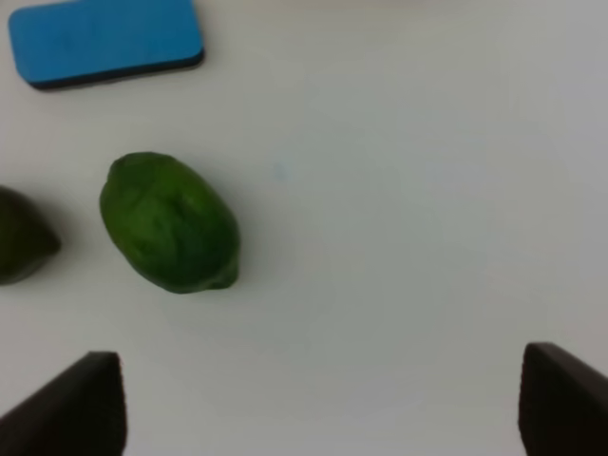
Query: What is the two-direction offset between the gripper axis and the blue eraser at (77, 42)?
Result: Shift it 136 mm left and 48 mm up.
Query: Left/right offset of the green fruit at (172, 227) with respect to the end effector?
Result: Just about 70 mm left.
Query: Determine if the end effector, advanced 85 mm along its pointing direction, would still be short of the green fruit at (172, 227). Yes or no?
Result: yes
